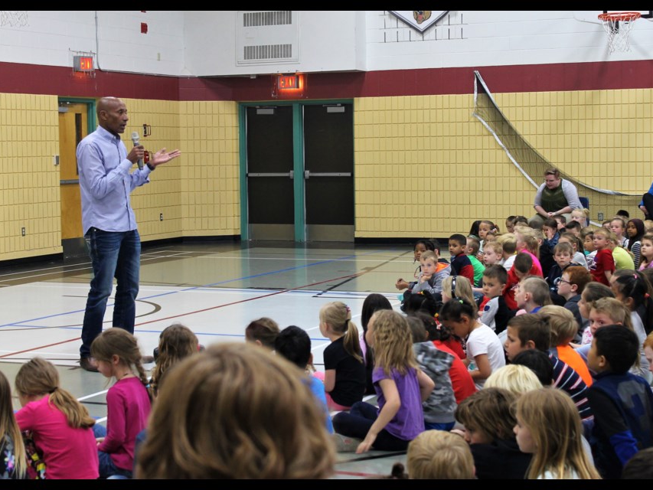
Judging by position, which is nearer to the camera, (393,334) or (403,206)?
(393,334)

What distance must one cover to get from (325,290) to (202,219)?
612 cm

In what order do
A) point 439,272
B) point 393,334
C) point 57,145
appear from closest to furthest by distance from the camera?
point 393,334, point 439,272, point 57,145

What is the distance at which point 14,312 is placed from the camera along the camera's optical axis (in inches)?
342

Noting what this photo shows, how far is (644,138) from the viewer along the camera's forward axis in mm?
13039

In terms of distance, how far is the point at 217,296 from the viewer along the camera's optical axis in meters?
9.61

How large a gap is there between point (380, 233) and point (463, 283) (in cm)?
926

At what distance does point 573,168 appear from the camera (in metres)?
13.5

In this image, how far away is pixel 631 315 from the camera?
16.9 ft

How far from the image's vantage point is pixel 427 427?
14.5 ft

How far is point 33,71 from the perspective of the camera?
40.9 ft

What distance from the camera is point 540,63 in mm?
13413

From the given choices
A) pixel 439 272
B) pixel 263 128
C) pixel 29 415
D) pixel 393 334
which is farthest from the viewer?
pixel 263 128

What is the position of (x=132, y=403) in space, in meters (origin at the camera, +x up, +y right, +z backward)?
(-0.65, -0.80, -3.76)

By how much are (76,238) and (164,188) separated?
1.96 m

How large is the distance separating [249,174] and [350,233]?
207 cm

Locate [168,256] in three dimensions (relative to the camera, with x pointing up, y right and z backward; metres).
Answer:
(-0.18, -2.36, -13.55)

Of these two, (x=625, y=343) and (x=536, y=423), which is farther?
(x=625, y=343)

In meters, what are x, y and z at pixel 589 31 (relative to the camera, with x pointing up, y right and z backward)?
(3.10, 3.82, -13.07)

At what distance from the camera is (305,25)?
46.9 feet

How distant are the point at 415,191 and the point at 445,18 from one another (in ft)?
8.83

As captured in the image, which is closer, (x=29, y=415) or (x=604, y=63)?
(x=29, y=415)

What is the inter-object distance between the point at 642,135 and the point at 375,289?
18.0 ft
